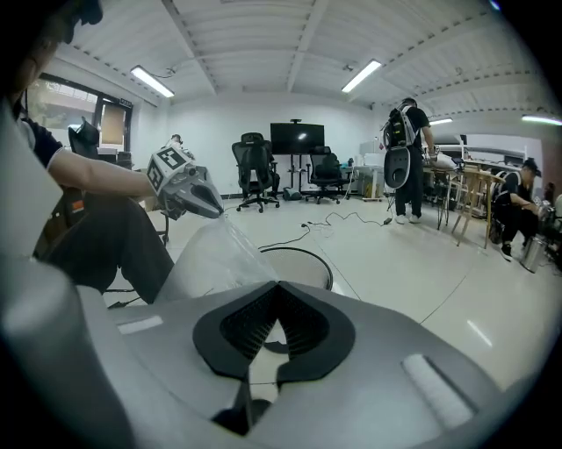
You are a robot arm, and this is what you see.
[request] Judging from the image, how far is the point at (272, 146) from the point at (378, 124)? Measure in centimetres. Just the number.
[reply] 335.3
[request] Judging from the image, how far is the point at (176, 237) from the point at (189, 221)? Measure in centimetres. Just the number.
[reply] 51.6
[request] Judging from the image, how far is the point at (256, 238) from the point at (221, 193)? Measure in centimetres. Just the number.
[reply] 259.8
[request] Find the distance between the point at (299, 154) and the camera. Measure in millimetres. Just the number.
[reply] 2724
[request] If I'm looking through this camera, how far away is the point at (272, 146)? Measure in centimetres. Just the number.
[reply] 261.7
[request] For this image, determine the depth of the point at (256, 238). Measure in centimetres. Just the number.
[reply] 109.1
